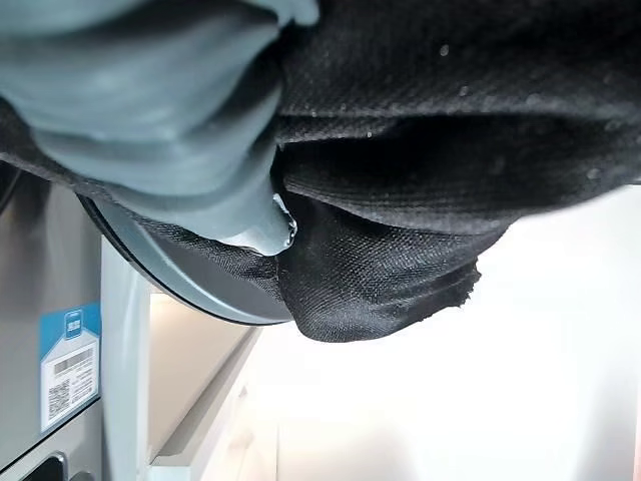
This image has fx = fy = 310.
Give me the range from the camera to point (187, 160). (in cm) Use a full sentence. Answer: Looking through the camera, point (187, 160) is about 7.1 cm away.
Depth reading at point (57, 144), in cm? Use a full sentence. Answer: Point (57, 144) is at a depth of 6.9 cm.
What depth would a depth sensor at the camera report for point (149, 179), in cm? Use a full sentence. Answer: Point (149, 179) sits 7.4 cm from the camera.
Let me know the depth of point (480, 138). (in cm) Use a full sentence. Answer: The distance between the lens and point (480, 138) is 6.8 cm.
